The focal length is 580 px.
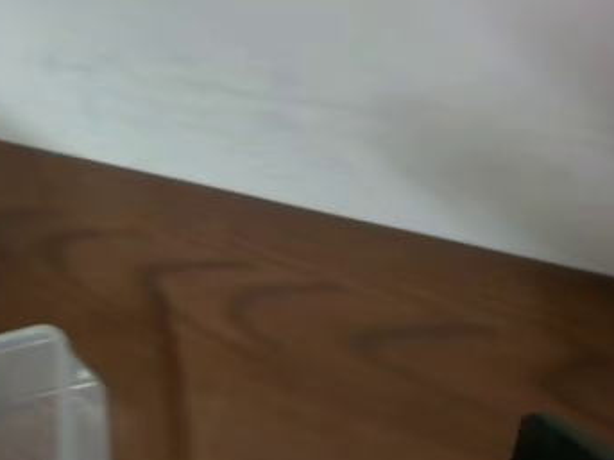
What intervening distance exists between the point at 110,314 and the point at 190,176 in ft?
0.490

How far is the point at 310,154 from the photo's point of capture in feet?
1.456

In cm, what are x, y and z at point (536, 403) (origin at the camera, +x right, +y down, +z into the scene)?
(15.8, 12.2, 42.5)

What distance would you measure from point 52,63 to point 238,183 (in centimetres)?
18.5

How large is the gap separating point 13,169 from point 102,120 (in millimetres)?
179

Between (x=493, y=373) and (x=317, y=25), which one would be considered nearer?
(x=317, y=25)

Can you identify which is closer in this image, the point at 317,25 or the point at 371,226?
the point at 317,25

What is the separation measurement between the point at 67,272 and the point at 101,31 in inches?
9.61

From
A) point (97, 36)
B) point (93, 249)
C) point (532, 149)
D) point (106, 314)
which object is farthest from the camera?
point (93, 249)

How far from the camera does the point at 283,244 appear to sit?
0.515 metres

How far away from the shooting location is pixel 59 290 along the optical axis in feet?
1.709

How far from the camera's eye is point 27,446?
447mm

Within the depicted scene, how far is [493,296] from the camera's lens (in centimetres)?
46.9

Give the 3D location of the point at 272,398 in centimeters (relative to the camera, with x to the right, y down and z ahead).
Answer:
(-2.7, 13.0, 44.7)

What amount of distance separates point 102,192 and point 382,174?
296 millimetres

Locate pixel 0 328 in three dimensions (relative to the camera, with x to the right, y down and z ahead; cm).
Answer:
(-28.6, 9.2, 50.8)

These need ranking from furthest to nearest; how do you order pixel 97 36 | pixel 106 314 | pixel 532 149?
pixel 106 314
pixel 97 36
pixel 532 149

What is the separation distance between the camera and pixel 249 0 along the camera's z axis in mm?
320

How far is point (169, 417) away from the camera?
44.8 cm

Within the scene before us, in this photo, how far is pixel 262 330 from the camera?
0.477m

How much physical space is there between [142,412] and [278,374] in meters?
0.115

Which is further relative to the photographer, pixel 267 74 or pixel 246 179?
pixel 246 179

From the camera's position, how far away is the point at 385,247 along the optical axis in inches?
19.77
